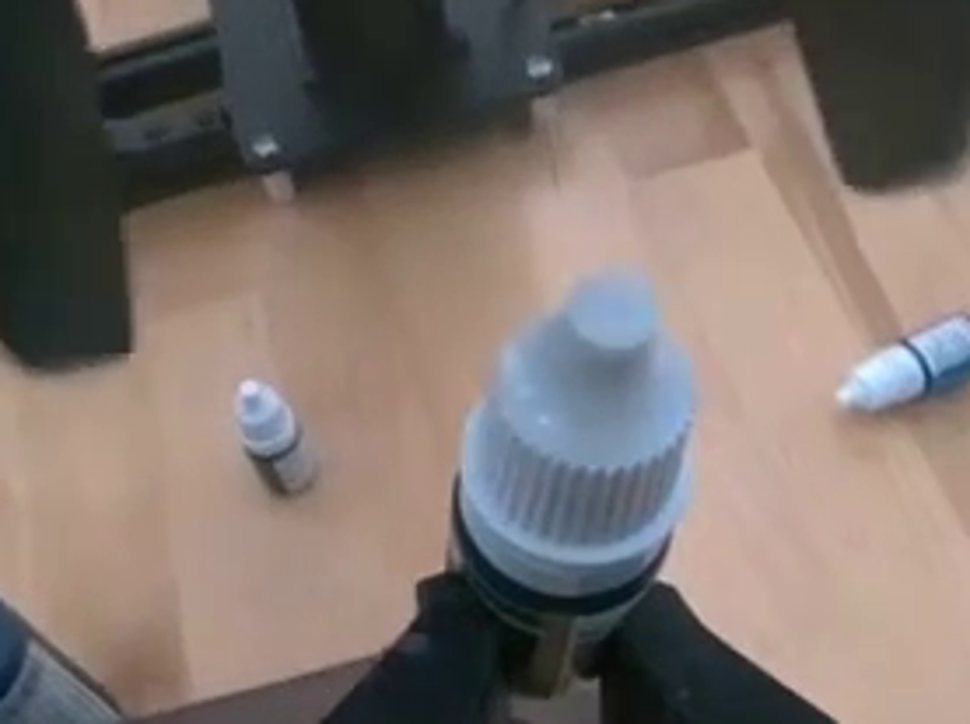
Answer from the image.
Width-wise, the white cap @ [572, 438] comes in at 1.7 centimeters.
